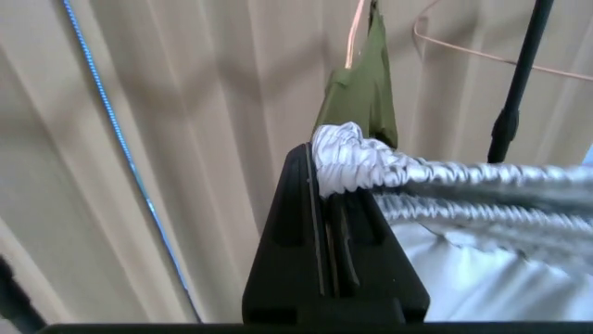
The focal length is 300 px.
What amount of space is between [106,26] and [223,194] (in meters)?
0.336

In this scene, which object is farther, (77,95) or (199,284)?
(199,284)

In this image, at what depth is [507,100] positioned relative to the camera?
0.457 metres

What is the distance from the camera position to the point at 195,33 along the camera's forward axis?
44.8 centimetres

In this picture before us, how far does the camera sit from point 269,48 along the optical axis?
19.25 inches

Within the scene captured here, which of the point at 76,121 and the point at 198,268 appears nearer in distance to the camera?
the point at 76,121

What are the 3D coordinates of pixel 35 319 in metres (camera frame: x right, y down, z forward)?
(-0.300, 0.178, 0.351)

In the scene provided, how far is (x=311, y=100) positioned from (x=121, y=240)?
454 millimetres

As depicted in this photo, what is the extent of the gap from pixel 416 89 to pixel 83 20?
1.917 feet

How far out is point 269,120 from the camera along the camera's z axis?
1.829 ft

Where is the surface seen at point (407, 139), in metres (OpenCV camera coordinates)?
(0.270, -0.065, 0.708)

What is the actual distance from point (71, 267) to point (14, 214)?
0.152m

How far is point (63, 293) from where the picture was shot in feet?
1.980

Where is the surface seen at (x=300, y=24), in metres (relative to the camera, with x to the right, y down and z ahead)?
(0.013, -0.229, 0.482)

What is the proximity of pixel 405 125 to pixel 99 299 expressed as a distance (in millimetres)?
778

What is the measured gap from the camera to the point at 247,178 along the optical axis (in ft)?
1.990

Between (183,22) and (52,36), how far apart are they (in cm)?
16.6

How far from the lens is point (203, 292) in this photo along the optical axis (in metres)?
0.719

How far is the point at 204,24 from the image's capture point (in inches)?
17.50

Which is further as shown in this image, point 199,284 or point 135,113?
point 199,284

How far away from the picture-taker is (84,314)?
25.58 inches
